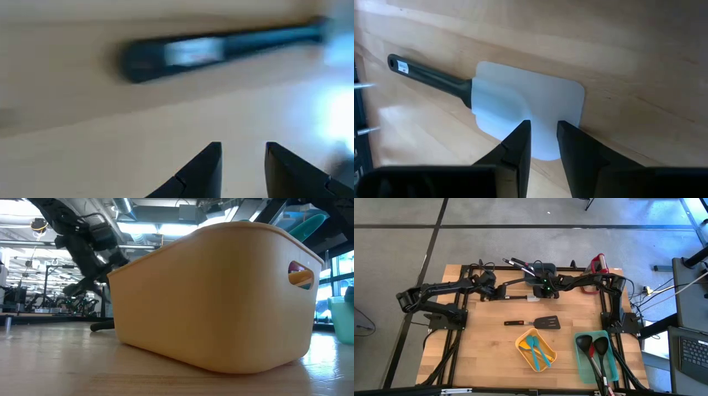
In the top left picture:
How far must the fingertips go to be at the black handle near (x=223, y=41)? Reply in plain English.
The separation between the fingertips and the black handle near (x=223, y=41) measures 8.9 centimetres.
